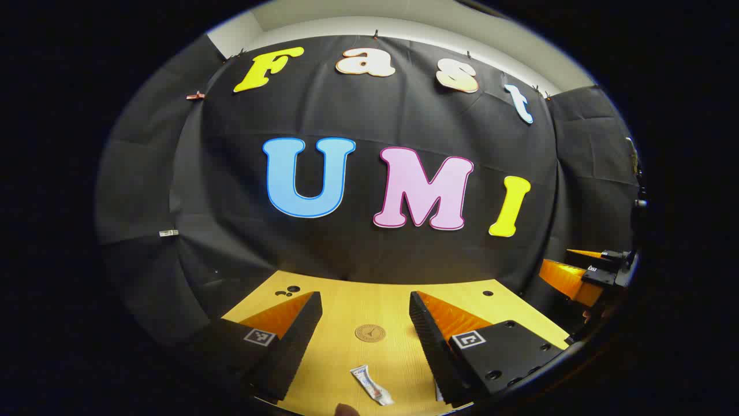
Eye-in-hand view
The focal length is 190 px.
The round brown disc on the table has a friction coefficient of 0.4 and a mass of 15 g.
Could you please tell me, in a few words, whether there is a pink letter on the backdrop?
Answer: Yes, there is.
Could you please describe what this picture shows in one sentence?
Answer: A fisheye view shows a black and orange gripper over a light wooden table with a small tube and a round brown disc on it, in front of a black cloth backdrop with colourful letters.
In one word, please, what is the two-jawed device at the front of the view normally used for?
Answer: Gripping
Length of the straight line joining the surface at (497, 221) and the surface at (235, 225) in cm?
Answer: 111.2 cm.
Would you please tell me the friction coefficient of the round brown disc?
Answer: The friction coefficient of the round brown disc is 0.4.
